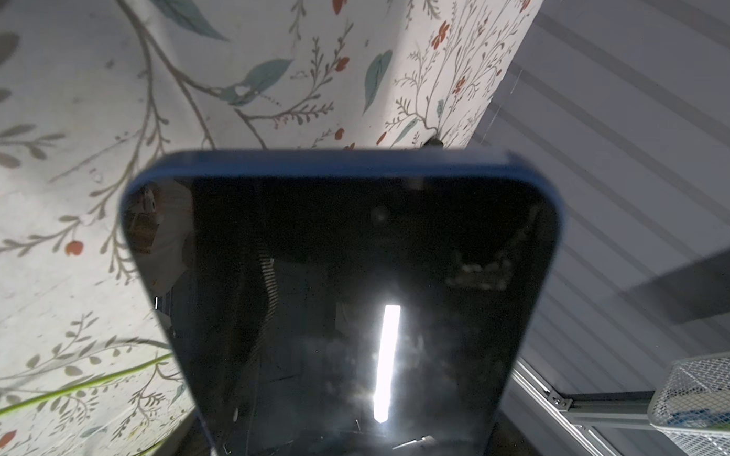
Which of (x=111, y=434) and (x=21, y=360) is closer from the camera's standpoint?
(x=21, y=360)

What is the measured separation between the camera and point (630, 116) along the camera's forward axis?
36.5 centimetres

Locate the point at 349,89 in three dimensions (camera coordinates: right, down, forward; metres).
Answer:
(-0.008, -0.061, 0.164)

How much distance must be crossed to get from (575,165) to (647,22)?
0.511 ft

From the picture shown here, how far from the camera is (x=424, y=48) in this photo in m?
0.197

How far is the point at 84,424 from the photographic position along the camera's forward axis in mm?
176

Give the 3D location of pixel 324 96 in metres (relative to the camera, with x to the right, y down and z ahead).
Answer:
(-0.018, -0.054, 0.153)

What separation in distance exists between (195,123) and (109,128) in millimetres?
25

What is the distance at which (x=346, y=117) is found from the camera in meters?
0.178

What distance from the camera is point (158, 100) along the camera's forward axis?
92mm

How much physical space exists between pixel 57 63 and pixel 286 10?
0.063m

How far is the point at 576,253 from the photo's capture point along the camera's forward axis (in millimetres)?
520

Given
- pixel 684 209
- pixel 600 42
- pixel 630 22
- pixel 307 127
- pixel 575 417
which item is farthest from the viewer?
pixel 575 417

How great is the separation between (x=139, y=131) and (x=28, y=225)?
0.118 ft

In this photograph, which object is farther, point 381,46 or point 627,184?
point 627,184

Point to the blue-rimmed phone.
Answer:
(339,318)

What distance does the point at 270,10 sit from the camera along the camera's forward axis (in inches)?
4.00

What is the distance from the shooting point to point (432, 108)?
0.271m
